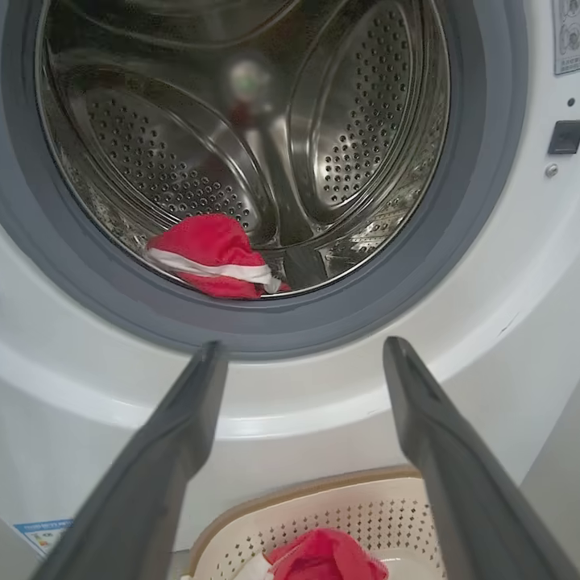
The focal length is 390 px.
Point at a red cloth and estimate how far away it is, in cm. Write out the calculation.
Position in the image: (213, 254)
Edge pixels: (171, 228), (278, 290)
Apparent size = √((278 − 171)² + (290 − 228)²) = 124 px
Actual size ≈ 11.3 cm
Distance = focal length × actual size / apparent size = 390 × 11.3 / 124 = 35.5 cm
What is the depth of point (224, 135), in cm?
55.5
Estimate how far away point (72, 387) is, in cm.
31.3
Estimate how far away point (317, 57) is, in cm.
49.9
